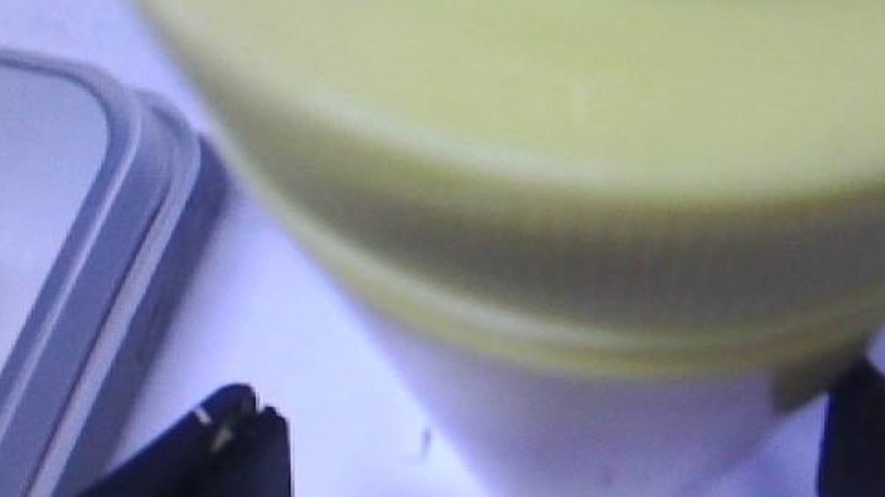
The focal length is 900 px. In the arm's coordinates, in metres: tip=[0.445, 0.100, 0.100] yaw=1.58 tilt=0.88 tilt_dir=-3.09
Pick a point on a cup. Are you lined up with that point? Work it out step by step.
Cup: at (639, 78)
Where the gripper would land if lowered vertically: (556, 457)
Error right in the picture ≈ 0.010 m
Error up in the picture ≈ 0.016 m
Picture right, in the arm's axes = (cos(yaw), sin(yaw)) = (cos(1.58), sin(1.58)) = (-0.009, 1.000)
Picture up, in the arm's axes = (-sin(yaw), cos(yaw)) = (-1.000, -0.009)
Move = error right × picture right + error up × picture up = 0.010 × (-0.009, 1.000) + 0.016 × (-1.000, -0.009) = (-0.016, 0.010) m
Goal = tip + move = (0.445, 0.100) + (-0.016, 0.010) = (0.429, 0.110) m
Distance to move = √((-0.016)² + 0.010²) = 0.019 m
Lined up (within 0.02 m)? 0.019 < 0.02, so yes
